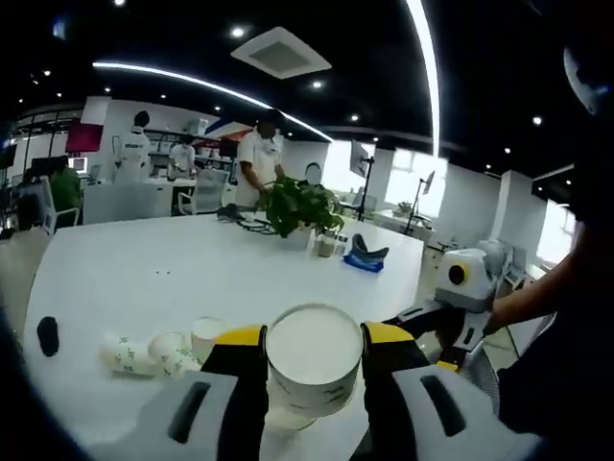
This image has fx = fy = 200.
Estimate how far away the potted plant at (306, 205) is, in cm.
88.1
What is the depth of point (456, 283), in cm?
18.3
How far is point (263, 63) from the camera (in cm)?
196.7
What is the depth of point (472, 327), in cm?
14.4
